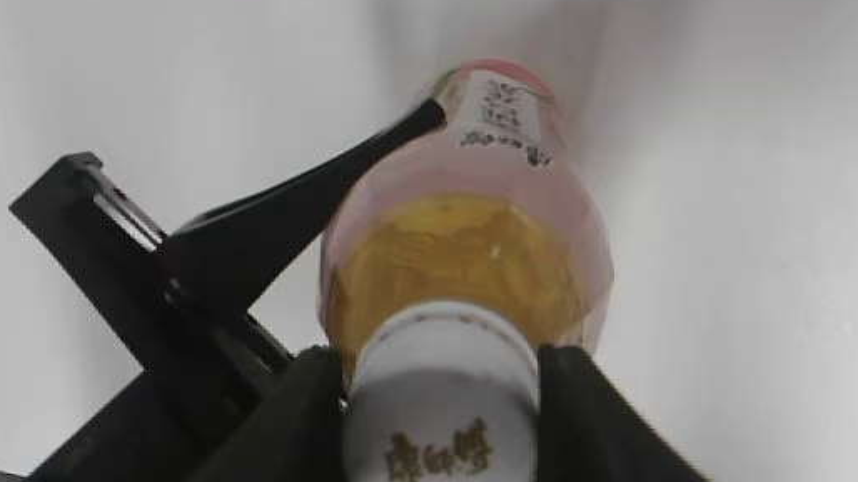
1. Could you work out how far sideways the hand must move to line up with the bottle at (464, 237)?
0.4 centimeters to the right
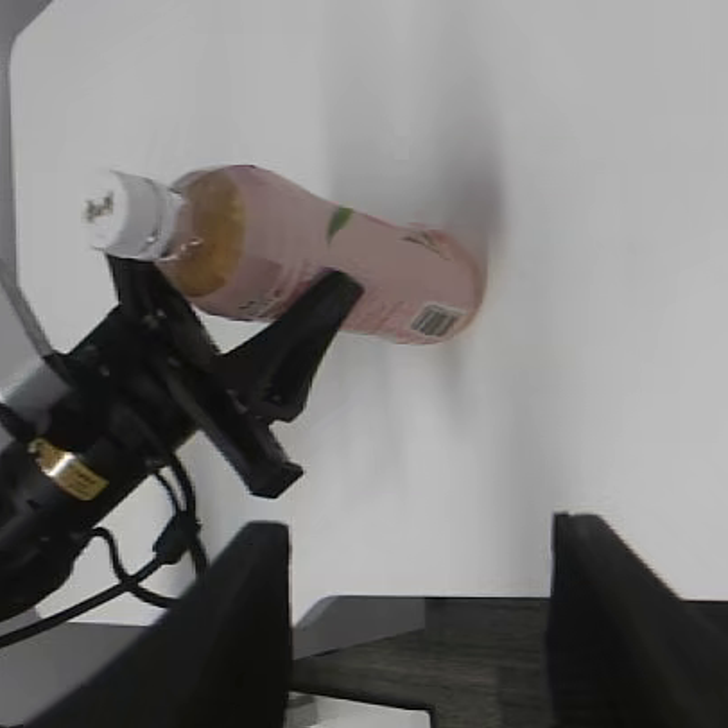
2. Could you work out how far sideways the hand must move to line up with the bottle at (323, 253)?
3.7 centimeters to the left
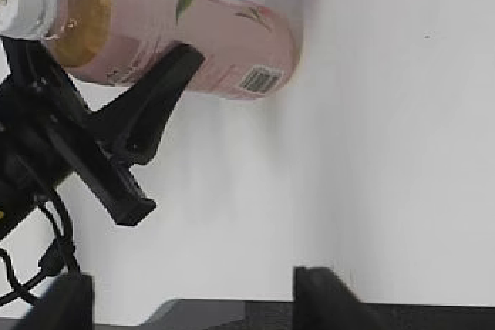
3. Could you work out how far sideways the hand must move to line up with the bottle?
0.8 centimeters to the left
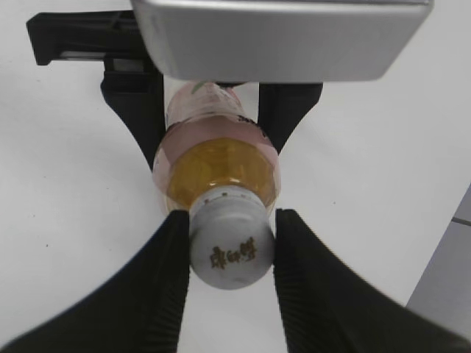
4. Could you work out how far sideways the hand must move to line up with the bottle at (217, 165)?
0.6 centimeters to the left
